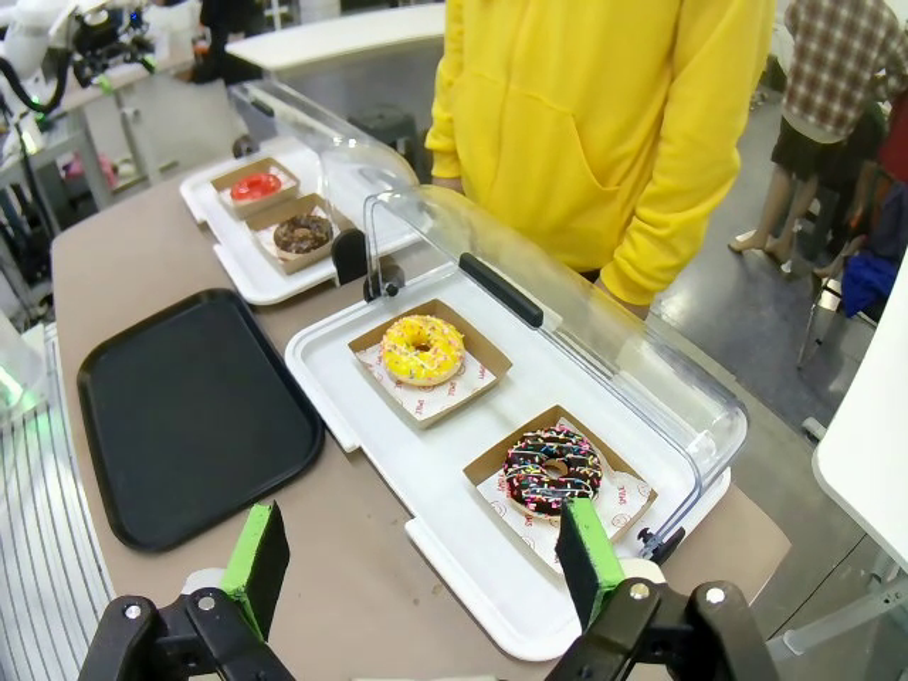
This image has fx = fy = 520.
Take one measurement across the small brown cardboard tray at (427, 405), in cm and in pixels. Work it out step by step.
True size ≈ 13.4 cm
Edges: (381, 391), (474, 329)
Size in the image = sqrt((474 - 381)^2 + (391 - 329)^2) = 112 px
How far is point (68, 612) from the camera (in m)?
0.461
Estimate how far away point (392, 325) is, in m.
0.627
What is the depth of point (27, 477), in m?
0.613
